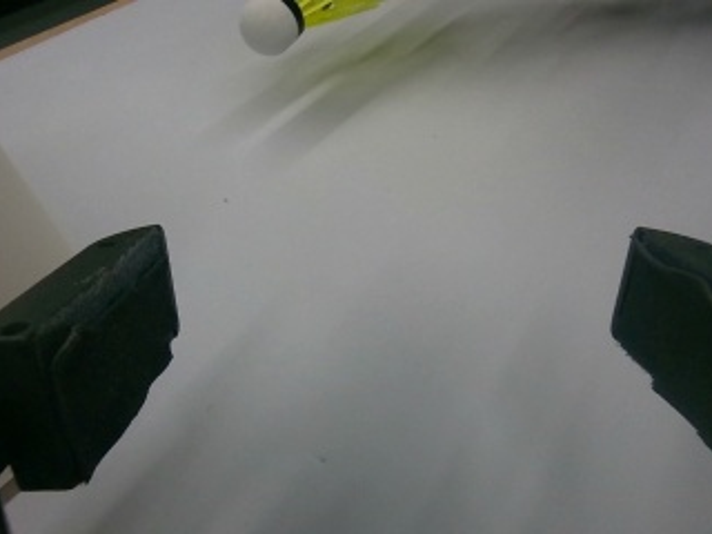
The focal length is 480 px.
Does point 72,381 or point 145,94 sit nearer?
point 72,381

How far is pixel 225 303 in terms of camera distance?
0.566 feet

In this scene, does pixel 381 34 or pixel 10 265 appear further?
pixel 381 34

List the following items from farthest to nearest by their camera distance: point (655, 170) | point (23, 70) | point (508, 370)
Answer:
point (23, 70)
point (655, 170)
point (508, 370)

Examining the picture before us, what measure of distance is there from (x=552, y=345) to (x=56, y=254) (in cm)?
14.3

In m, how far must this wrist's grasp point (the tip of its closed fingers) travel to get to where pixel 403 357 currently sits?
0.05

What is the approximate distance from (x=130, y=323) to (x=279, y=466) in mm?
69

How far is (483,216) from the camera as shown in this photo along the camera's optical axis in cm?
18.7

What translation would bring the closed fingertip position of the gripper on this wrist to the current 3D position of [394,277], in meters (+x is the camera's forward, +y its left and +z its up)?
(0.064, -0.008, -0.008)

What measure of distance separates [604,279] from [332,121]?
6.06 inches

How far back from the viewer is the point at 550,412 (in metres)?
0.13

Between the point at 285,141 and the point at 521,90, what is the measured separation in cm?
12.5

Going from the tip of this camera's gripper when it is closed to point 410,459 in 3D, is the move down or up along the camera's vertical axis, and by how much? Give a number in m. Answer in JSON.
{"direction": "down", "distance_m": 0.055}

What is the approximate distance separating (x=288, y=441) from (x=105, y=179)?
174 mm

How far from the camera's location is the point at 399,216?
0.19m

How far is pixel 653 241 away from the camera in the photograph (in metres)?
0.08

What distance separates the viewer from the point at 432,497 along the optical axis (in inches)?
4.71

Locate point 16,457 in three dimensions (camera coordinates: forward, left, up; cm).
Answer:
(6.6, 4.6, -2.6)

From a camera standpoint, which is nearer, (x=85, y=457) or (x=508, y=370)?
(x=85, y=457)

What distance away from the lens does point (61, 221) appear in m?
0.22

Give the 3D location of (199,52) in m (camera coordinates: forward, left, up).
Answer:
(0.336, 0.109, 0.150)

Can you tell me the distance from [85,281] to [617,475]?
12.5 centimetres

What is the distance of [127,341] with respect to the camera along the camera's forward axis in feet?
0.26

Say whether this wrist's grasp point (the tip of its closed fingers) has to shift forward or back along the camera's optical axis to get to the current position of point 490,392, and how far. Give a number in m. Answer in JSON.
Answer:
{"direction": "forward", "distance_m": 0.029}

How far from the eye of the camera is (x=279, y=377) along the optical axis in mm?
149

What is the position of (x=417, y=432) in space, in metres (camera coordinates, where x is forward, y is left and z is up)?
(0.132, -0.017, -0.045)

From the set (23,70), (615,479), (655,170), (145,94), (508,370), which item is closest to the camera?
(615,479)
